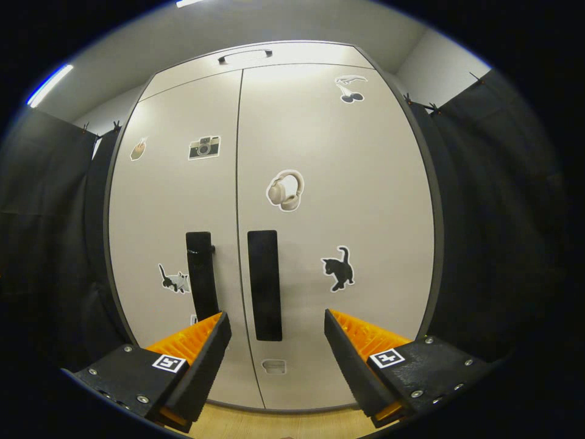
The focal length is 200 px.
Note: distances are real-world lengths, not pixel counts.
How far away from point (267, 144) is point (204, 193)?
11.1 centimetres

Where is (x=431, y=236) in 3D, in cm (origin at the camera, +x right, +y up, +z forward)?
(18.9, -2.4, 21.5)

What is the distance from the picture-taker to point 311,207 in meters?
0.228

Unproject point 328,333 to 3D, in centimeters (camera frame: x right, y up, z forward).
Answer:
(3.1, -10.1, 12.8)

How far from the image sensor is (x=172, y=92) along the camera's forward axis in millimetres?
263

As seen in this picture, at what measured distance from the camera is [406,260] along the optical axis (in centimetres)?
21.5

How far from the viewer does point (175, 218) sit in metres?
0.234

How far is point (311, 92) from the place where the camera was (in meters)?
0.245

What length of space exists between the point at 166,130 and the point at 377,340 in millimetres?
401

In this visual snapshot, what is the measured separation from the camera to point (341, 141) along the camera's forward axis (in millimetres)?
234

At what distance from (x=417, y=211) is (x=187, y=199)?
1.004ft

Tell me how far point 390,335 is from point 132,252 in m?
0.349

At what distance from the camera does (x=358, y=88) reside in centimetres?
24.2

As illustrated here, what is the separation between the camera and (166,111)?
0.255 m

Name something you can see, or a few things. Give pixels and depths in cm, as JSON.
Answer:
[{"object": "pale grey double-door shoe cabinet", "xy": [272, 152], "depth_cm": 23.7}]
